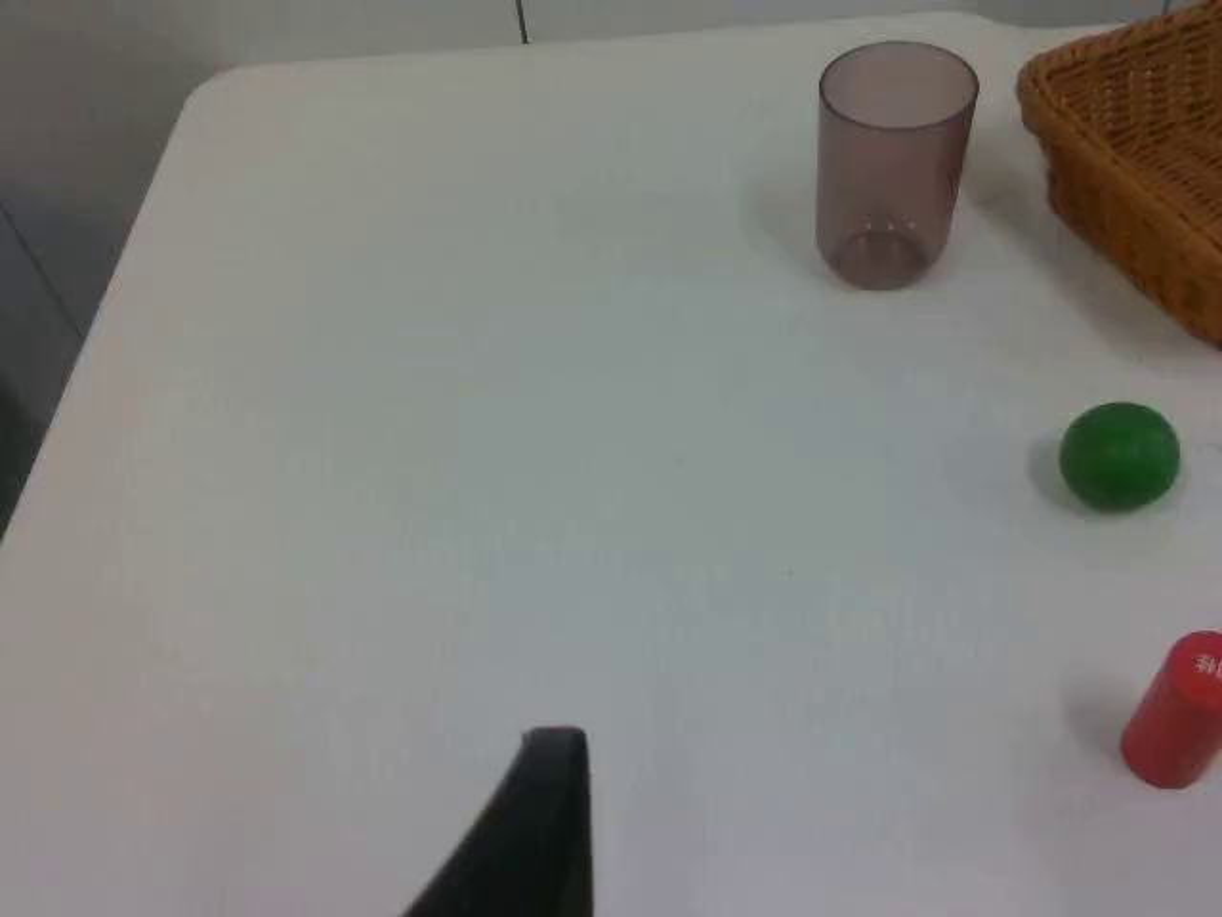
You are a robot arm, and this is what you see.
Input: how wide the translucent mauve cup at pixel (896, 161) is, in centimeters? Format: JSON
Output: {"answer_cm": 6.4}
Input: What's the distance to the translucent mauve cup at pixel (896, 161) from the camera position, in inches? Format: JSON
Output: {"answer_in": 20.3}
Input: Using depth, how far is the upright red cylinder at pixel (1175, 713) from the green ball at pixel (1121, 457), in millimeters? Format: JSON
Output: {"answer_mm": 119}
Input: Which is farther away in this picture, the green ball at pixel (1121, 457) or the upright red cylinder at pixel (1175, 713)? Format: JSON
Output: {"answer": "green ball"}
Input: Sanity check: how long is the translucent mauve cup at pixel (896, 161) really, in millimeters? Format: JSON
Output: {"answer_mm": 113}
